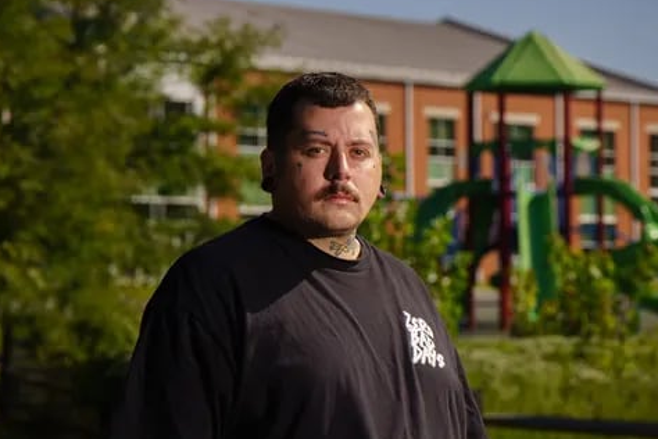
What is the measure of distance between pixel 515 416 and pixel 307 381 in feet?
28.2

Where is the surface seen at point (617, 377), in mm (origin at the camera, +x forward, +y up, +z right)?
(14235, -1422, 2601)

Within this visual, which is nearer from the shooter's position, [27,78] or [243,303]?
[243,303]

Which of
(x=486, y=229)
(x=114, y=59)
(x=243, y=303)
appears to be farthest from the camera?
(x=486, y=229)

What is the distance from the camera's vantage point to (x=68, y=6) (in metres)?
17.5

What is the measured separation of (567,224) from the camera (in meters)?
31.5

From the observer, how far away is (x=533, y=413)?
13604 mm

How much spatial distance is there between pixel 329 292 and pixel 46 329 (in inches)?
451

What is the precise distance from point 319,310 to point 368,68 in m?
51.1

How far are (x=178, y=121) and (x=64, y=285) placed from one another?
3.80 meters

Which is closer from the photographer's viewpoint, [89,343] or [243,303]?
[243,303]

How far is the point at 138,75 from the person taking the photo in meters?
17.5

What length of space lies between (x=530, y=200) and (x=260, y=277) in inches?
1076

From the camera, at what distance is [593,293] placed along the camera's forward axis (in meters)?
17.4

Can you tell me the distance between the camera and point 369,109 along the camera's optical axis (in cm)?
346

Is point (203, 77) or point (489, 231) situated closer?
point (203, 77)

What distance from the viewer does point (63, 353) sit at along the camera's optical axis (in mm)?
15251

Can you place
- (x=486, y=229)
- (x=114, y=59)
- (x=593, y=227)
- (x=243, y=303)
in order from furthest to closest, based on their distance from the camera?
(x=593, y=227), (x=486, y=229), (x=114, y=59), (x=243, y=303)

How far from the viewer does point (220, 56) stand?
1880cm

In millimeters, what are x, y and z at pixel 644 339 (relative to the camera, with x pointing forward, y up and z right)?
(15665, -1194, 3139)

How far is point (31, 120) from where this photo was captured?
1465 centimetres

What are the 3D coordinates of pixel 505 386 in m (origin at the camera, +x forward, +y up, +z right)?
(14.37, -1.52, 1.61)

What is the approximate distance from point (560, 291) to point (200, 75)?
4954 millimetres
